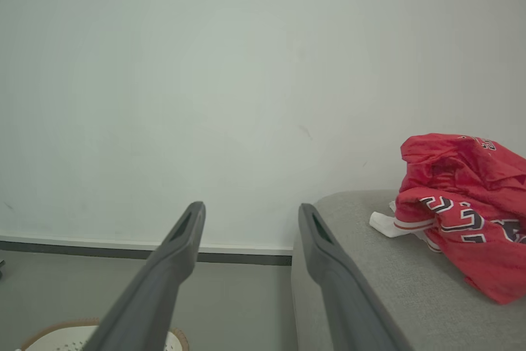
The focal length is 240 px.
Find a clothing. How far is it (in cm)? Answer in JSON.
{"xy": [475, 195], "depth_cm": 25.0}
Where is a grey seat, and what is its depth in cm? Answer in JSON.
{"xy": [448, 318], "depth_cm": 22.5}
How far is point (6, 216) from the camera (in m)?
0.750
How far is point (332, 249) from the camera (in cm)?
8.0
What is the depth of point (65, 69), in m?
0.540
